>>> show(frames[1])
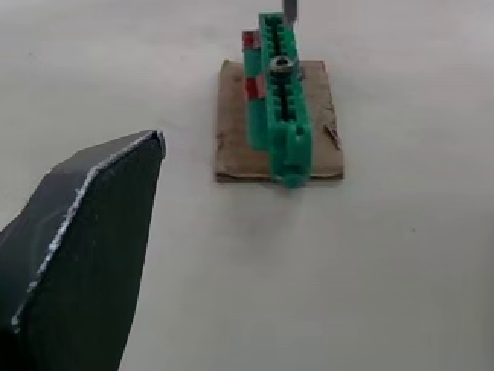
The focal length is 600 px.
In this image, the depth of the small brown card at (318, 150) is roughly 136 mm.
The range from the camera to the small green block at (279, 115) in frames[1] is 128 mm.
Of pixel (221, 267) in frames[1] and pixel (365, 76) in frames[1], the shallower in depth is pixel (221, 267) in frames[1].
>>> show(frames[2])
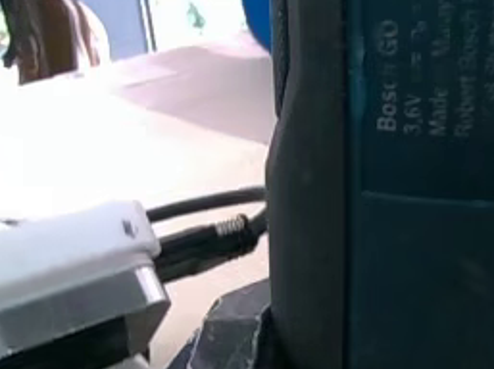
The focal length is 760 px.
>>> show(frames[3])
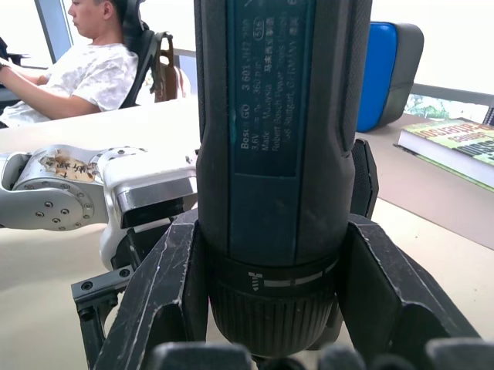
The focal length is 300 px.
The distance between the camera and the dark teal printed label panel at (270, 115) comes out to 60 mm.
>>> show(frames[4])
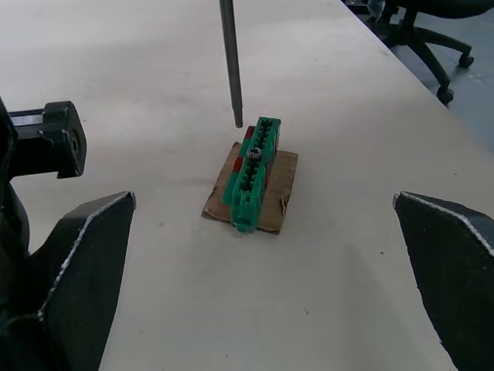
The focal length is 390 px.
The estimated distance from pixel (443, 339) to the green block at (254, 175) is 69 mm.
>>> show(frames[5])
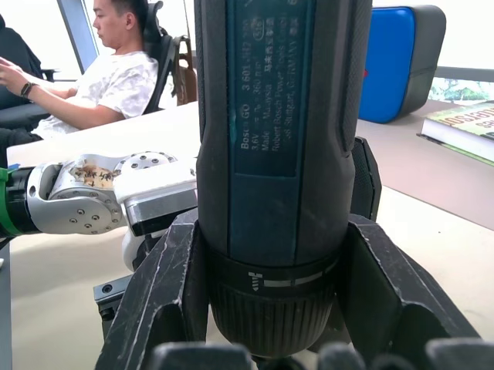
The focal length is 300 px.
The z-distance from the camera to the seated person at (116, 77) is 1163 mm.
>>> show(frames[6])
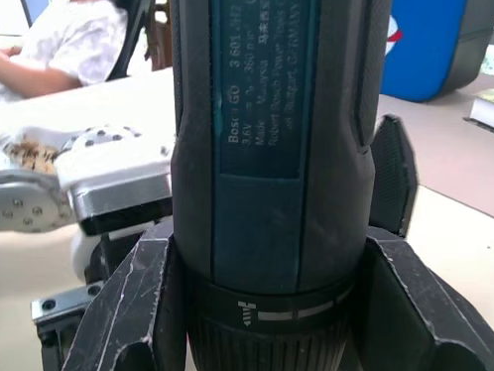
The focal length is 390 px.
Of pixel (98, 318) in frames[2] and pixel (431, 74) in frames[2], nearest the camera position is pixel (431, 74) in frames[2].
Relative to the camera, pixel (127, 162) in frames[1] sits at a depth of 88 mm.
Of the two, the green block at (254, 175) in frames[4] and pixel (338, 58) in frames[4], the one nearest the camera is the green block at (254, 175) in frames[4].
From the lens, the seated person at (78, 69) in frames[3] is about 1132 mm away.
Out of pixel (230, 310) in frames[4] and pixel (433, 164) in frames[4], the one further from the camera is pixel (433, 164) in frames[4].
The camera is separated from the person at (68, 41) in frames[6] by 1123 mm.
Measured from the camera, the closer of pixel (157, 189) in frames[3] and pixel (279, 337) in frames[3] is pixel (279, 337) in frames[3].
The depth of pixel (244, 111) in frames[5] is 60 mm.
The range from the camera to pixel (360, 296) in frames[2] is 67 mm.
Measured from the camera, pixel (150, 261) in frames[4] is 122 mm away.
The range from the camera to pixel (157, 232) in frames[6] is 81 mm.
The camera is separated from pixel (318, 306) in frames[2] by 70 mm.
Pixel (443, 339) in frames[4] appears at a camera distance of 81 mm.
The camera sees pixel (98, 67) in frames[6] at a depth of 1153 mm.
